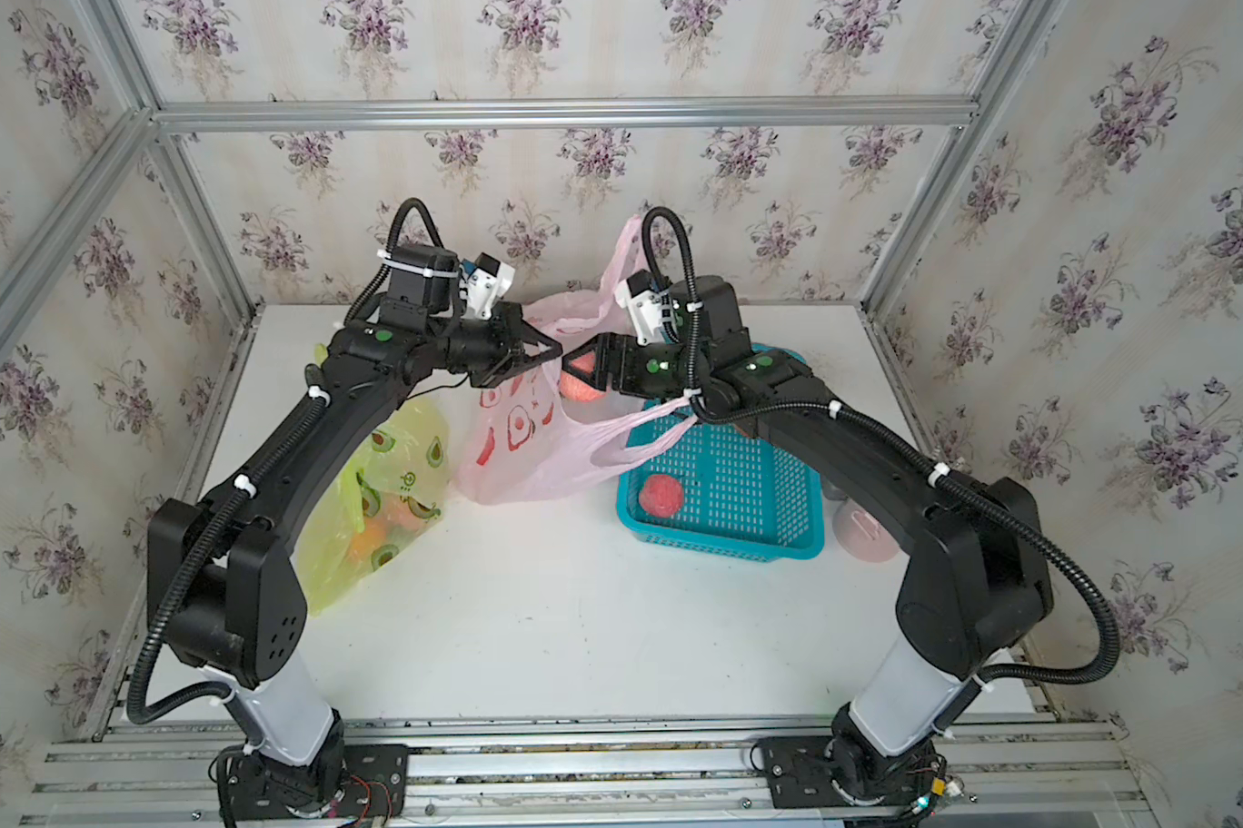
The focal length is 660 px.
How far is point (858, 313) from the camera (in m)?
1.237
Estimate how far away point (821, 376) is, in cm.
112.3
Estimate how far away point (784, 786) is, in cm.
73.5
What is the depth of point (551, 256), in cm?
117.4
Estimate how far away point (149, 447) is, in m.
0.974
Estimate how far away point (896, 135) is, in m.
1.024
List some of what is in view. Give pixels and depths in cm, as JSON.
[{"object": "aluminium base rail", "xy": [1041, 815], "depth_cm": 73.5}]
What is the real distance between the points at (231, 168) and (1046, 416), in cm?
122.8
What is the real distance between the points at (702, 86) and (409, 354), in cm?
64.9
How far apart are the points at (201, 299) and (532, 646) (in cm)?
78.2
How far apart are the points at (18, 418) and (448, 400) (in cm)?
54.9
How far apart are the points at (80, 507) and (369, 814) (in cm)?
51.0
